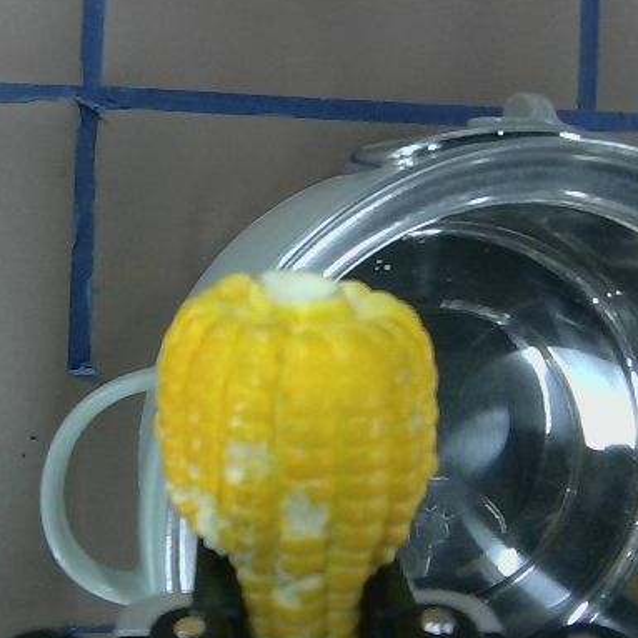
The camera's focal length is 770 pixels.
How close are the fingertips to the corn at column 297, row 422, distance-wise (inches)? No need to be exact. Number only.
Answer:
2
